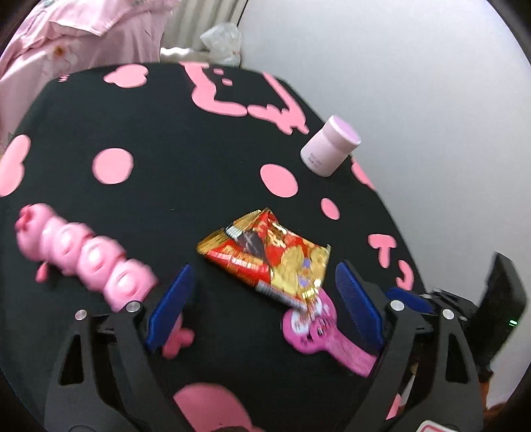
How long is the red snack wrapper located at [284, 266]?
81 millimetres

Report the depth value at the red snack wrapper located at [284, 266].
134 millimetres

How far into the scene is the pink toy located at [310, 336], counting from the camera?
124 millimetres

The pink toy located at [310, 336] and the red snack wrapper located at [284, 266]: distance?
57 millimetres

